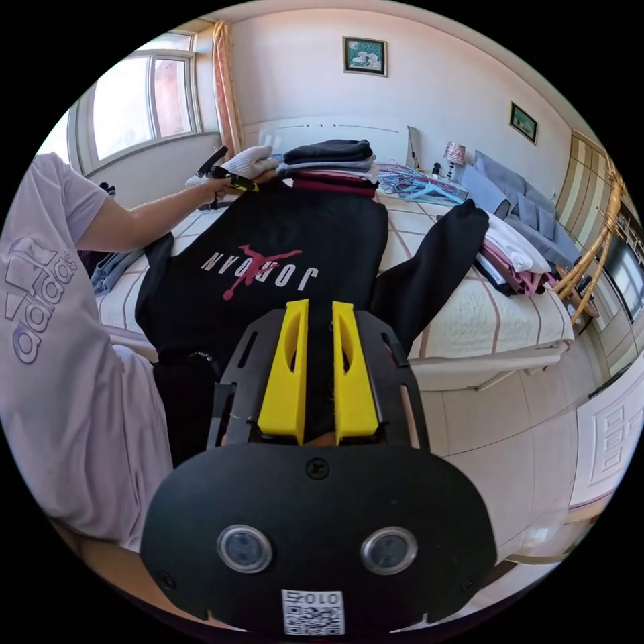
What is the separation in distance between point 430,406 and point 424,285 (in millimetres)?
614

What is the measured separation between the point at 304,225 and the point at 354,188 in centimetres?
25.5

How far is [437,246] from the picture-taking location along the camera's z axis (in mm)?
330

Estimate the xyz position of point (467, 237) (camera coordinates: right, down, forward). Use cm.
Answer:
(33.3, -20.7, 32.4)

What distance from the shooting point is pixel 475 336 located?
0.918ft

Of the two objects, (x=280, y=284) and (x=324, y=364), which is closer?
(x=324, y=364)

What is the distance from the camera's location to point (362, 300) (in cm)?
27.3

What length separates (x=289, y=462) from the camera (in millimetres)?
46

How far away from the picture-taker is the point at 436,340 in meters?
0.29

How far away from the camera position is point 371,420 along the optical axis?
6.2 centimetres

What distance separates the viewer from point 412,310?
10.70 inches

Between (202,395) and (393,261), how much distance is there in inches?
15.54

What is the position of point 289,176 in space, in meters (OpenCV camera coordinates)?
(-0.107, -0.499, 0.498)

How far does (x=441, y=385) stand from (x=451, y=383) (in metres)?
0.04

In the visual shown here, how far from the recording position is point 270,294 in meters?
0.29

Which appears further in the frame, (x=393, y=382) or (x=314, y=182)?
(x=314, y=182)

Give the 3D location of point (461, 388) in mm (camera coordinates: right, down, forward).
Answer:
(612, 260, 673)

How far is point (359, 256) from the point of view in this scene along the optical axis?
1.093 feet

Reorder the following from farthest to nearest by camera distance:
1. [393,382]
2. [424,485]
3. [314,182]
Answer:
[314,182], [393,382], [424,485]

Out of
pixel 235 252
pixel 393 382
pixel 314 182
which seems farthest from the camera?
pixel 314 182

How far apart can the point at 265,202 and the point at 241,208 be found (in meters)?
0.07

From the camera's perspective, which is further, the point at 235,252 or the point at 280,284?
the point at 235,252

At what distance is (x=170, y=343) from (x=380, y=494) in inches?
15.07
